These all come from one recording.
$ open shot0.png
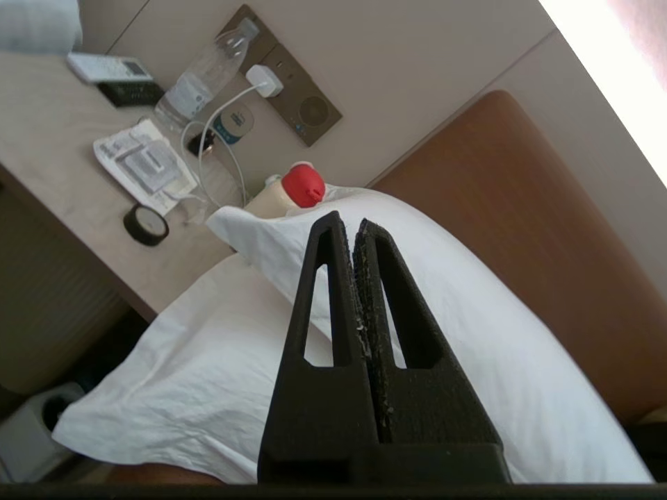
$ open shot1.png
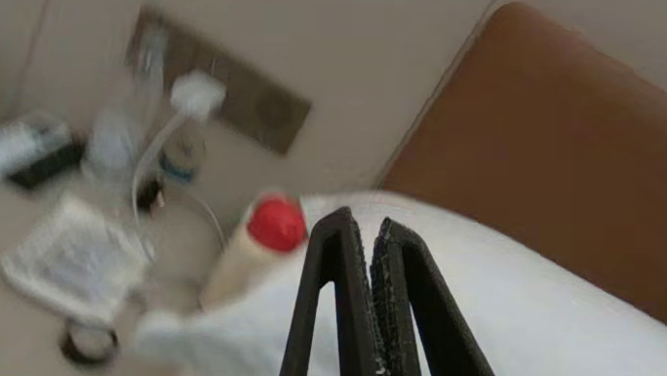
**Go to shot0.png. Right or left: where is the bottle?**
left

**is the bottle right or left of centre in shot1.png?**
left

